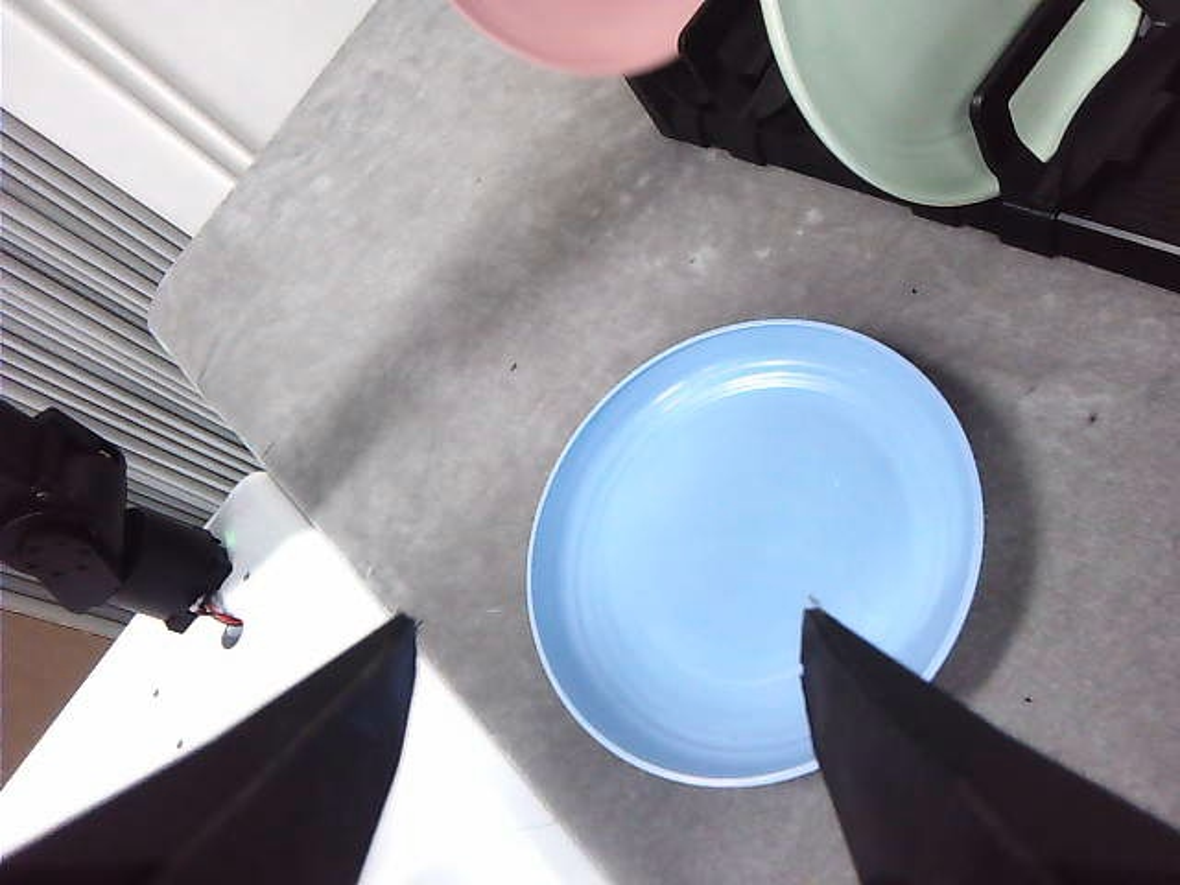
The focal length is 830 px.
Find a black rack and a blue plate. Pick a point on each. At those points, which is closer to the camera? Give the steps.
Black rack: pixel (1099, 203), depth ≈ 33.2 cm
Blue plate: pixel (771, 469), depth ≈ 36.8 cm
Depths: 33.2 < 36.8
Closer to the camera: black rack
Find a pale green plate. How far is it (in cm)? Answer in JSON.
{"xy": [882, 74], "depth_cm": 32.0}
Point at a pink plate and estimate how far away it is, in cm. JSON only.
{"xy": [596, 37], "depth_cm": 42.6}
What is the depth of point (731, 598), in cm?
35.3
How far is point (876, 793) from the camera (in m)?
0.09
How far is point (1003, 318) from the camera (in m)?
0.35
